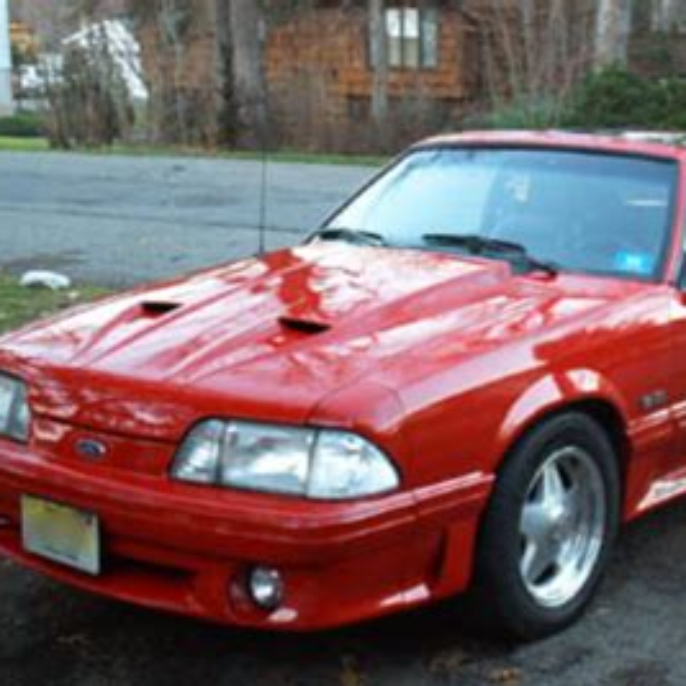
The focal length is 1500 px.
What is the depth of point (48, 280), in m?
10.42
